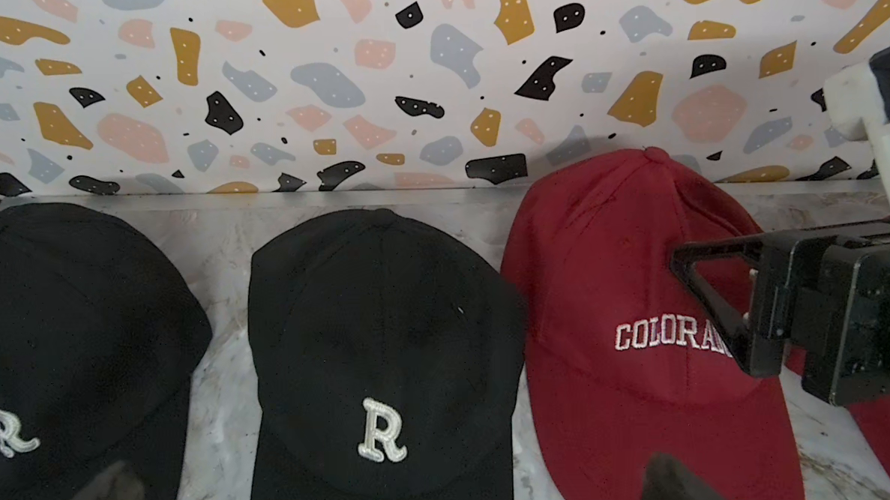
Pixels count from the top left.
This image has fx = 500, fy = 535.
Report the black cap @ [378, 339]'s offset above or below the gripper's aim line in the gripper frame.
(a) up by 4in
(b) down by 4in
b
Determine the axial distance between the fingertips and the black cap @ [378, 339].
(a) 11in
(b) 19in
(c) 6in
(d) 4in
c
